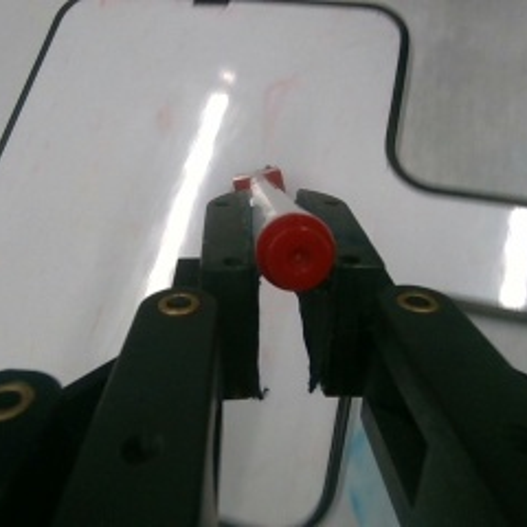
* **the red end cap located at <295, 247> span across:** 1.3 centimeters
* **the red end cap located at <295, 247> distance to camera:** 8.2 centimeters
